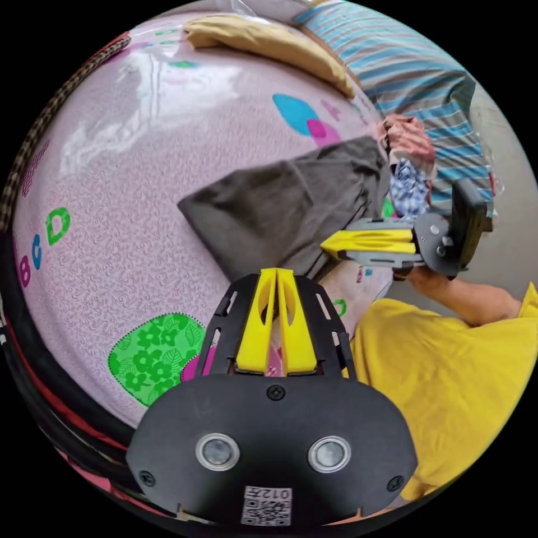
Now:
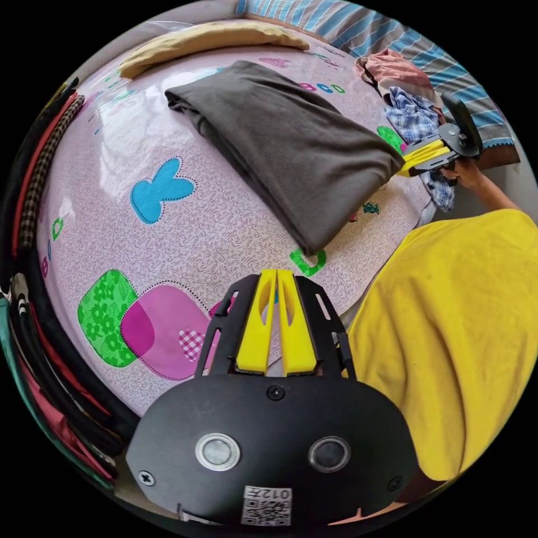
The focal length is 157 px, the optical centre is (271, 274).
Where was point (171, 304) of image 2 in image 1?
hidden
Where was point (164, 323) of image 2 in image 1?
hidden
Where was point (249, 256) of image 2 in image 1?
hidden
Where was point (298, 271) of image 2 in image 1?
hidden
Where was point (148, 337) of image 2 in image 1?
hidden
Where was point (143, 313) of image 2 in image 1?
hidden
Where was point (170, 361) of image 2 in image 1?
hidden
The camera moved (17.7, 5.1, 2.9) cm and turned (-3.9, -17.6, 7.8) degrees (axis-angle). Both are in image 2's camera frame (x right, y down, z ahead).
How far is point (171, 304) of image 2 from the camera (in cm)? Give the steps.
Same point in image 1: hidden, so can't triangulate
Depth by eye: about 17.3 cm
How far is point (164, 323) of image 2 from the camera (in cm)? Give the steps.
Same point in image 1: hidden, so can't triangulate
Depth by eye: about 17.1 cm
